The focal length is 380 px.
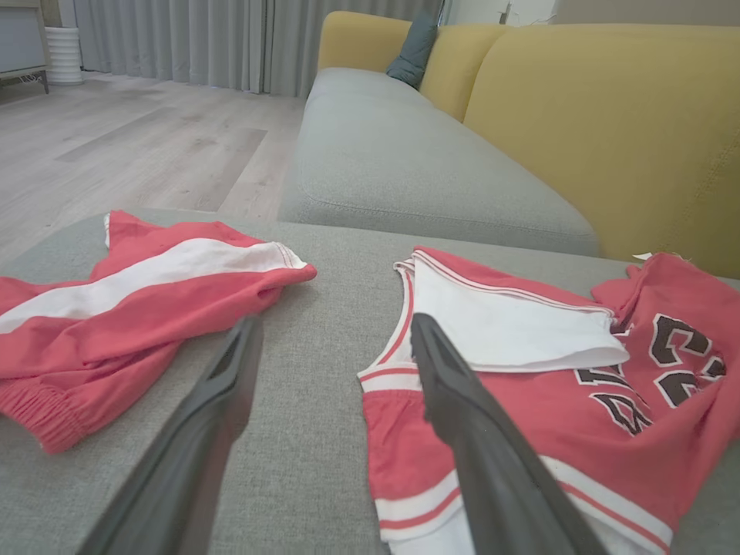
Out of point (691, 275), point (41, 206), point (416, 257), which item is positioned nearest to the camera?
point (416, 257)

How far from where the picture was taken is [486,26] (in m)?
1.612

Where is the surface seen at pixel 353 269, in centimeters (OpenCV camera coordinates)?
(-1.5, -0.7, 33.9)

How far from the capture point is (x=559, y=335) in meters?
0.254

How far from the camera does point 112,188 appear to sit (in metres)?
1.239

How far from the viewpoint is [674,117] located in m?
0.629

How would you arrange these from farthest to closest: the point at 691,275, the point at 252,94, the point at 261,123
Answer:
the point at 252,94
the point at 261,123
the point at 691,275

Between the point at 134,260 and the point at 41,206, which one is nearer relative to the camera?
the point at 134,260

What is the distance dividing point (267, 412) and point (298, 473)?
38 millimetres

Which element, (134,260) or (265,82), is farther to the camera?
(265,82)

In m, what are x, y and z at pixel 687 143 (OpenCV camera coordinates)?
(0.478, -0.202, 0.603)

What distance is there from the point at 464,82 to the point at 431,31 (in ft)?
2.468

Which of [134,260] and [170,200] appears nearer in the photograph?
[134,260]

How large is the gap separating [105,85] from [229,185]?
2.223m

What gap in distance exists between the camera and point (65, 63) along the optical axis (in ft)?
7.942

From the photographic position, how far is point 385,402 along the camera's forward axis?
0.204 m

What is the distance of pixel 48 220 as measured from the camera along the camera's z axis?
3.268ft

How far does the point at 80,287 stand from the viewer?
8.47 inches

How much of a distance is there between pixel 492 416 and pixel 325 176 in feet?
2.004

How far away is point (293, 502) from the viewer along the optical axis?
0.165 m

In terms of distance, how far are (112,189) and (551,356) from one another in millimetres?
1454

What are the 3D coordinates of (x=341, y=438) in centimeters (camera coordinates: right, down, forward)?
(-1.5, 8.6, 19.6)

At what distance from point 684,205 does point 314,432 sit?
0.684 m
